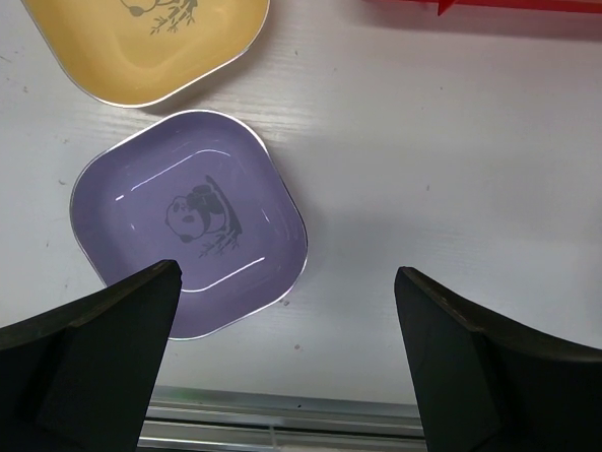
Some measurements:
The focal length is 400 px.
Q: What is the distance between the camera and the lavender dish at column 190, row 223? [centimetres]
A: From where the picture was taken, the lavender dish at column 190, row 223 is about 30.2 cm away.
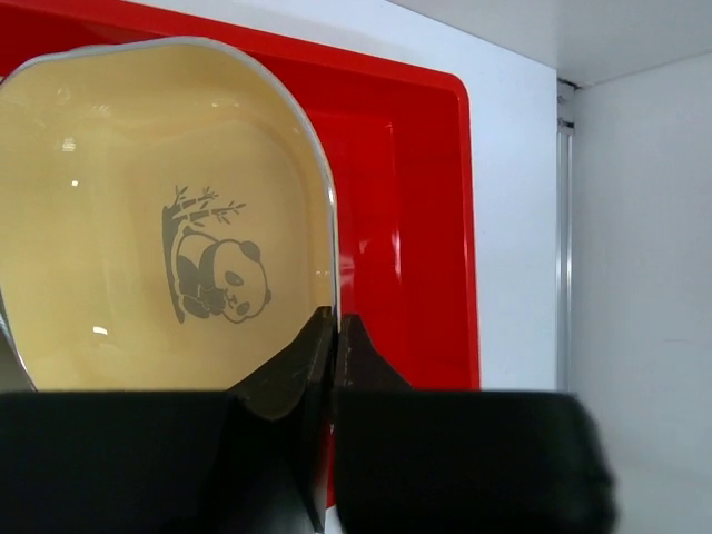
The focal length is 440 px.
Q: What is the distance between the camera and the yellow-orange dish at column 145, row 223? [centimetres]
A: From where the picture was taken, the yellow-orange dish at column 145, row 223 is about 17.4 cm away.
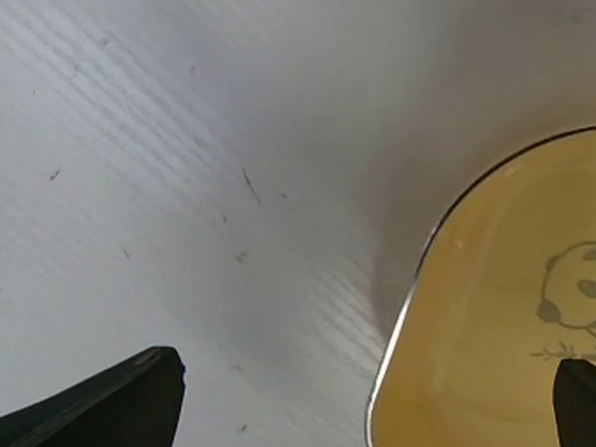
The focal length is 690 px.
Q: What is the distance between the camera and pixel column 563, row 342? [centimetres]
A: From where the picture was taken, pixel column 563, row 342 is about 21.4 cm away.
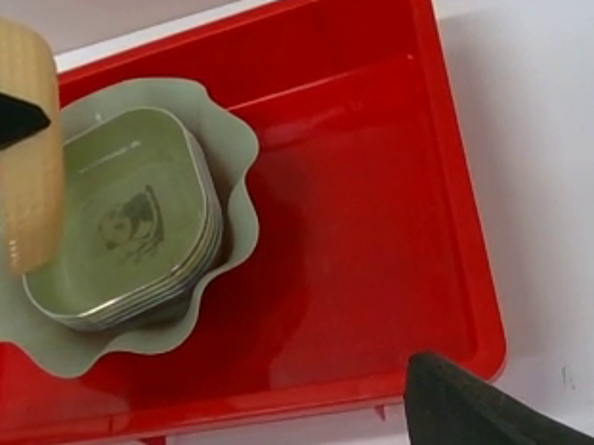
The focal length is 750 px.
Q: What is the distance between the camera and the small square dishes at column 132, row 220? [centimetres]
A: From where the picture was taken, the small square dishes at column 132, row 220 is about 53.3 cm away.
